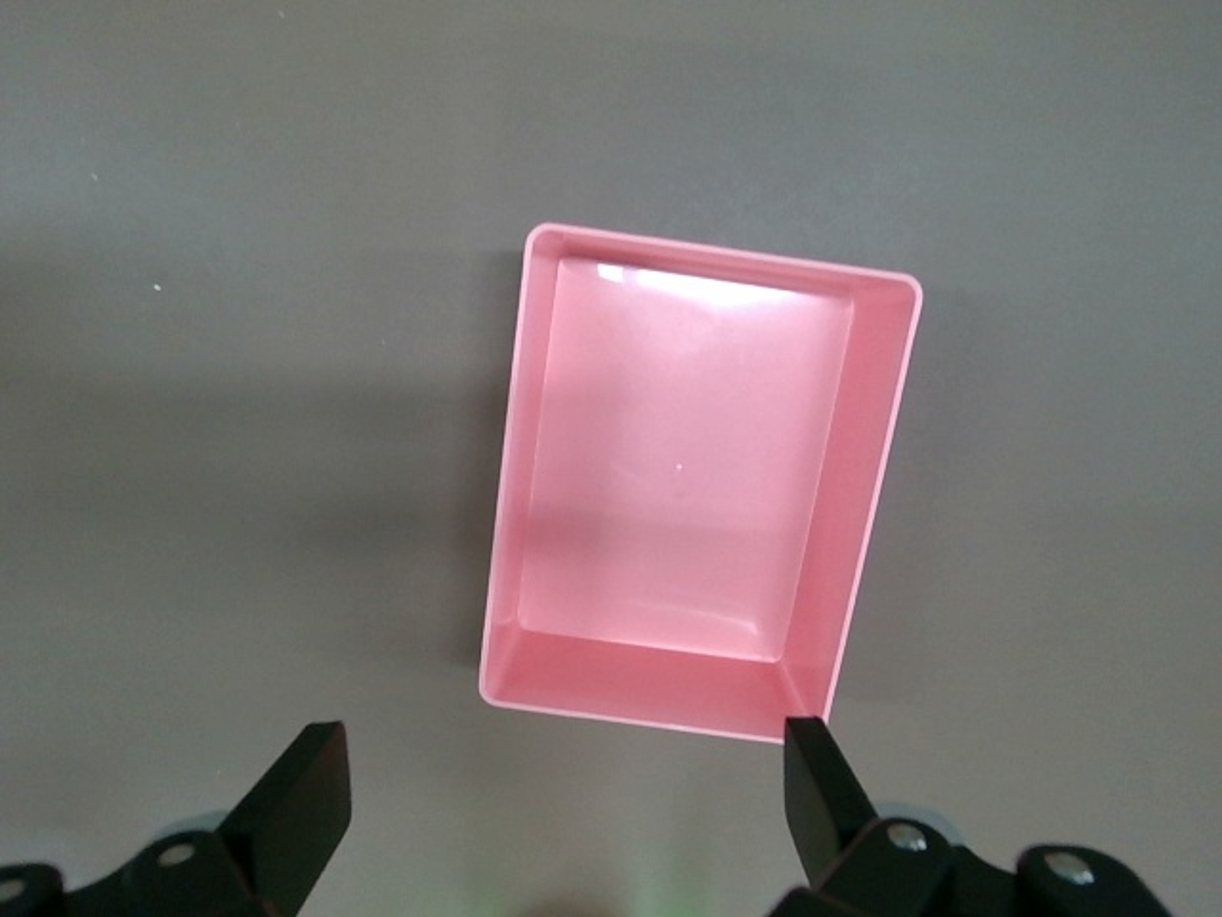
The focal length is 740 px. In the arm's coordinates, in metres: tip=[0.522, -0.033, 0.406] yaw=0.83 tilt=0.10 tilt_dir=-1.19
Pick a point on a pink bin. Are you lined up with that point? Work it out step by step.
Pink bin: pixel (707, 392)
Where the gripper would land: (619, 429)
Gap right in the picture ≈ 0.066 m
Gap up in the picture ≈ 0.028 m
Picture right, in the arm's axes = (cos(yaw), sin(yaw)) = (cos(0.83), sin(0.83)) = (0.675, 0.738)
Picture up, in the arm's axes = (-sin(yaw), cos(yaw)) = (-0.738, 0.675)
Move = gap right × picture right + gap up × picture up = 0.066 × (0.675, 0.738) + 0.028 × (-0.738, 0.675) = (0.024, 0.068) m
Target = tip + move = (0.522, -0.033) + (0.024, 0.068) = (0.546, 0.035) m
Distance to move = √(0.024² + 0.068²) = 0.072 m
Lined up (within 0.02 m)? 0.072 ≥ 0.02, so no
